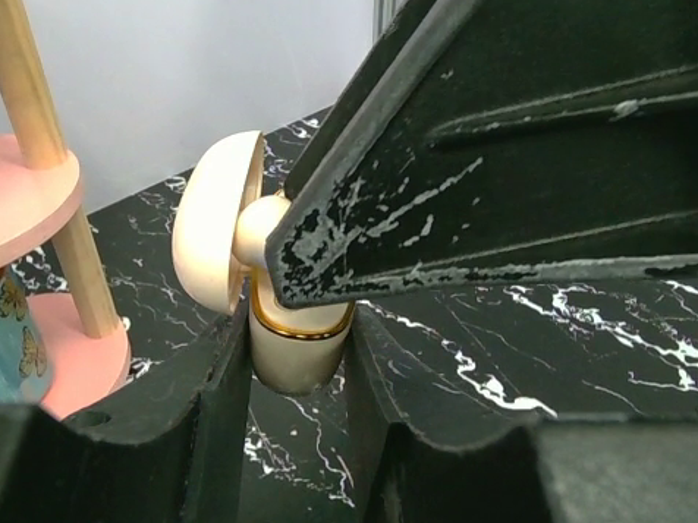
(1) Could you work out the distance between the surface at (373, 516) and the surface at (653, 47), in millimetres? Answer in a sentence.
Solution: A string stretched from the surface at (373, 516) to the surface at (653, 47) would measure 78 millimetres.
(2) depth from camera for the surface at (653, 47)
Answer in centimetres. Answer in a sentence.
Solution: The z-distance from the camera to the surface at (653, 47) is 8.1 centimetres.
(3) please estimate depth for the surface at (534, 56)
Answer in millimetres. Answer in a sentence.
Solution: Seen from the camera, the surface at (534, 56) lies at a depth of 81 millimetres.
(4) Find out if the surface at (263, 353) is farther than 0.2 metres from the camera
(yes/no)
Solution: no
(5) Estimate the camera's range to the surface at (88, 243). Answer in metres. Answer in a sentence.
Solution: The surface at (88, 243) is at a depth of 0.436 metres.
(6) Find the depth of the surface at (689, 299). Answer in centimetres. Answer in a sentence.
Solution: The camera is separated from the surface at (689, 299) by 58.5 centimetres.
